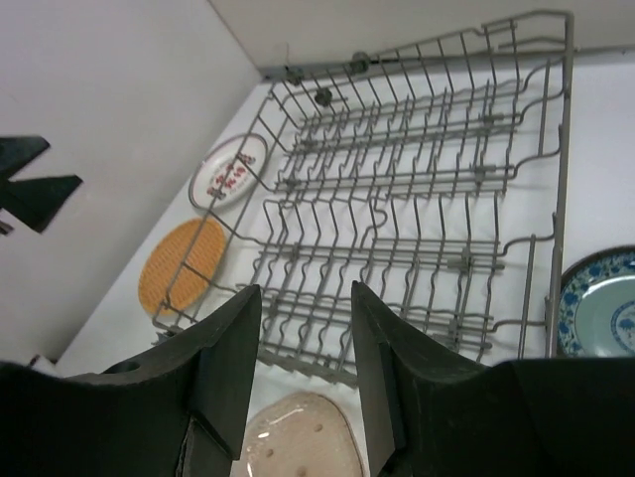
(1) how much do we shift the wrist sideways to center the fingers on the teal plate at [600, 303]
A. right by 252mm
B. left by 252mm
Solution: A.
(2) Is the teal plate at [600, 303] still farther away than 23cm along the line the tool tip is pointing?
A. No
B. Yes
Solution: A.
